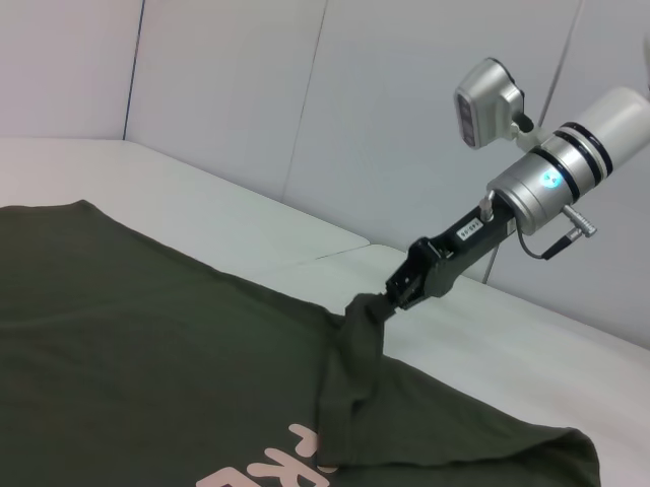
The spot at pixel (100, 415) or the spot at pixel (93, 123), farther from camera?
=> the spot at pixel (93, 123)
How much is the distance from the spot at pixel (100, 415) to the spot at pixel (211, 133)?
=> 0.787 metres
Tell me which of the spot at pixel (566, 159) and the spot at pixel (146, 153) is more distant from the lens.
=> the spot at pixel (146, 153)
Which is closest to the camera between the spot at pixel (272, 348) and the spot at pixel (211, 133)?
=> the spot at pixel (272, 348)
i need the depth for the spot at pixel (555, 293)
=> 0.861 metres
